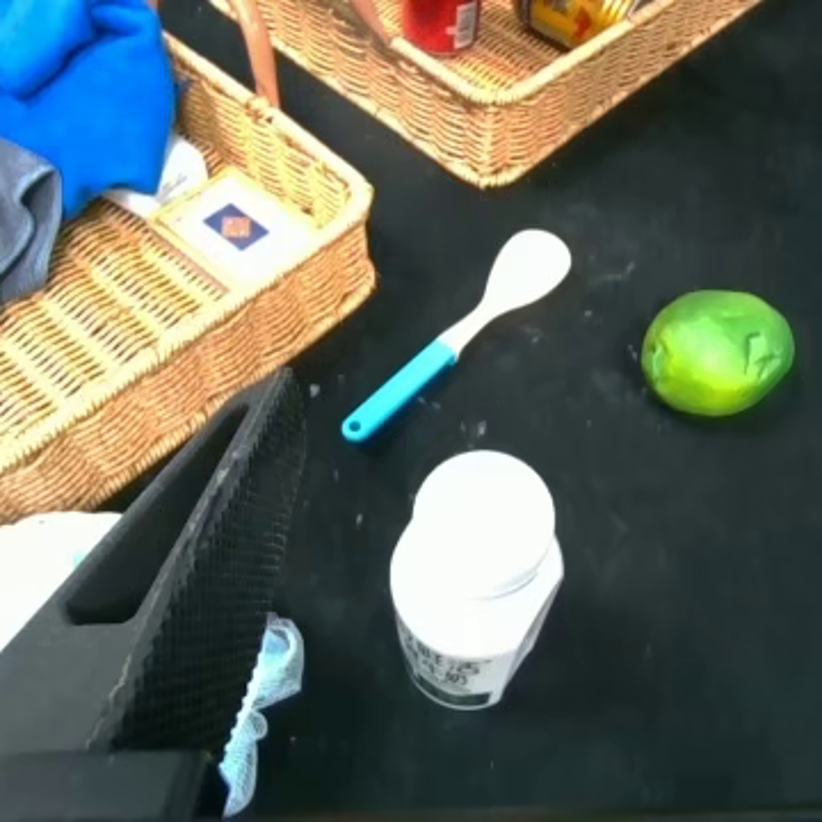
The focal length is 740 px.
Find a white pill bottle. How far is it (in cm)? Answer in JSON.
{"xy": [473, 569], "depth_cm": 20.3}
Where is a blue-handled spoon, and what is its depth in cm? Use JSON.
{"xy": [462, 332], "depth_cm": 41.3}
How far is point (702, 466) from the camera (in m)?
0.39
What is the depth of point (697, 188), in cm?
50.2
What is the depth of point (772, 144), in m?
0.53
